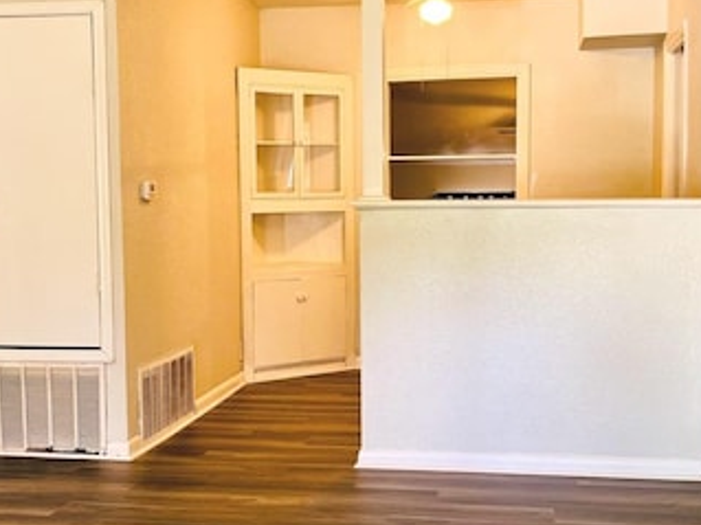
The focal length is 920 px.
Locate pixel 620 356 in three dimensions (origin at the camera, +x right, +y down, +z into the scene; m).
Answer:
(1.15, 0.40, 3.91)

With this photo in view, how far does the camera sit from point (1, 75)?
4327 millimetres

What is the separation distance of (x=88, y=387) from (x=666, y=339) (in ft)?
8.61

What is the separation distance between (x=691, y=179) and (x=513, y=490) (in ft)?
5.89

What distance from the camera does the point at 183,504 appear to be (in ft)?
12.0

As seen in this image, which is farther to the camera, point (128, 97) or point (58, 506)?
point (128, 97)

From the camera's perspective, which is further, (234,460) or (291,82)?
(291,82)

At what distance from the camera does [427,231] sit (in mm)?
4021

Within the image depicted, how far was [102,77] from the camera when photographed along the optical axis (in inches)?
167

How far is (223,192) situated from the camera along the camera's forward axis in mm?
5771

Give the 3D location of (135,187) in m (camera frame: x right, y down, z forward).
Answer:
(-1.03, -0.36, 4.44)

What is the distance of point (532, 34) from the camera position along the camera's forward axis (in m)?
6.22

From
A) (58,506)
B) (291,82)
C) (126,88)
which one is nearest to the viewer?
(58,506)

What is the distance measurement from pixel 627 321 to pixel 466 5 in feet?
10.3

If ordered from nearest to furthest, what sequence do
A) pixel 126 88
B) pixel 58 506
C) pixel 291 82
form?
pixel 58 506
pixel 126 88
pixel 291 82

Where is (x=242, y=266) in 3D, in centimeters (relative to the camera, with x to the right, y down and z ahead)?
(-70, 3, 604)

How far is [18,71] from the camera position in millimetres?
4314

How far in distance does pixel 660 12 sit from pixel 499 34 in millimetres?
1146

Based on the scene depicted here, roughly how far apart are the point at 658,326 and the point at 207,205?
2748mm

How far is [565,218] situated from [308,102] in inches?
113

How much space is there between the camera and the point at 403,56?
6.44m

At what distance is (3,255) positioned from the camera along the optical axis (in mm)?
4378
